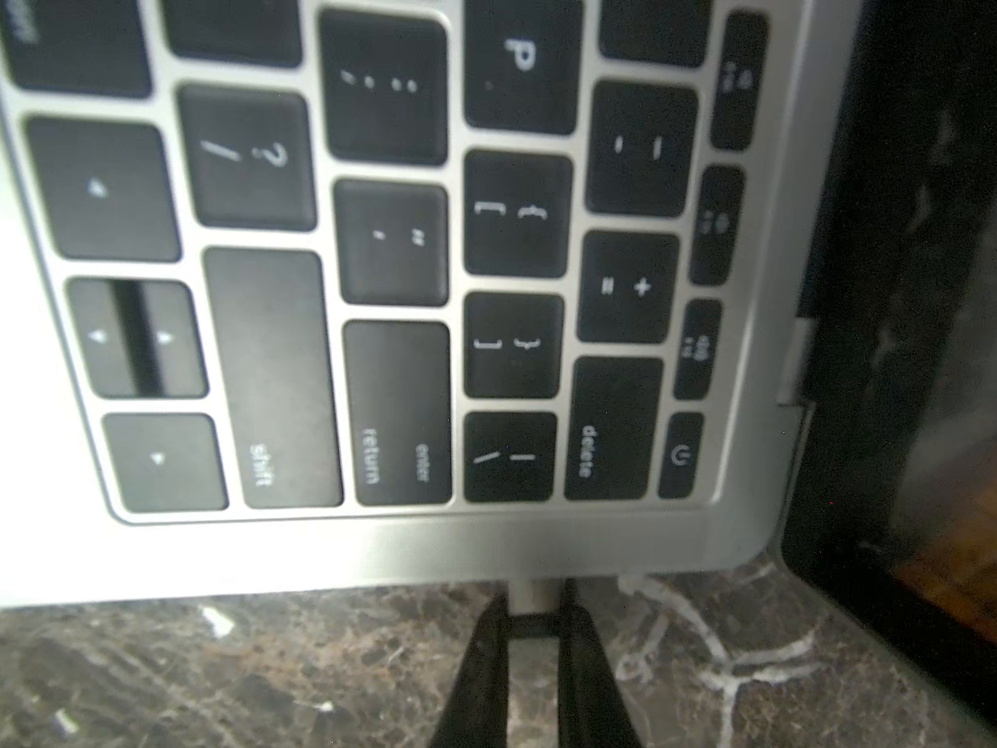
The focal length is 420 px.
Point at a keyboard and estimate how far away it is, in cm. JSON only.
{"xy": [399, 229], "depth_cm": 6.1}
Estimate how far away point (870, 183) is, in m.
0.068
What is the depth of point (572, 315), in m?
0.067
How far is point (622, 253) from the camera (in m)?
0.065
